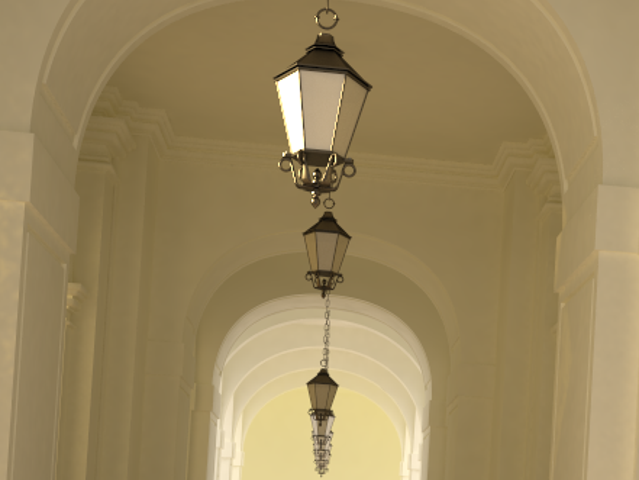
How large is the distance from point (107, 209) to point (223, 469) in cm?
1893

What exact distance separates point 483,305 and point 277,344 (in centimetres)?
1401

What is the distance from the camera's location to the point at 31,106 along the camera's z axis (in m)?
8.43

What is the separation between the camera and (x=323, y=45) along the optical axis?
680 centimetres

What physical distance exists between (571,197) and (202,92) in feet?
22.5

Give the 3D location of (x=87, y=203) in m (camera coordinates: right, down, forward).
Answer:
(-2.60, -0.36, 15.24)

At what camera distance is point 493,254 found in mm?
16940

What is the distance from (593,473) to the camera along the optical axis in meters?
7.91

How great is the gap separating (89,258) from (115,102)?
1884 mm

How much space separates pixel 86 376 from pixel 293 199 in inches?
152

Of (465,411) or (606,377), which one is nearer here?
(606,377)

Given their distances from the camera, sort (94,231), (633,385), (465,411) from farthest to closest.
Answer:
(465,411)
(94,231)
(633,385)

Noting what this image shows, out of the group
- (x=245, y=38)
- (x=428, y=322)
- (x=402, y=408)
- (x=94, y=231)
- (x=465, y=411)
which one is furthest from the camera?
(x=402, y=408)

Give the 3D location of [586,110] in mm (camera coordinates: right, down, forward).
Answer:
(1795, -866, 8745)

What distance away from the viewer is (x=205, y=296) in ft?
58.3

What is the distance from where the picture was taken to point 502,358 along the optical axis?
15928mm

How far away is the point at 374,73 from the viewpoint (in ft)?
46.7

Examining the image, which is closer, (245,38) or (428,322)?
(245,38)

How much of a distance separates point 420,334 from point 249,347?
31.9 ft

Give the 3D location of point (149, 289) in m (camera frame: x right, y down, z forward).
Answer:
(-2.14, 0.65, 16.71)

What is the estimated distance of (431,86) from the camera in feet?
47.4

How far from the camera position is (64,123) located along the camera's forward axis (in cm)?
939

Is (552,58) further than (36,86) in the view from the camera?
Yes
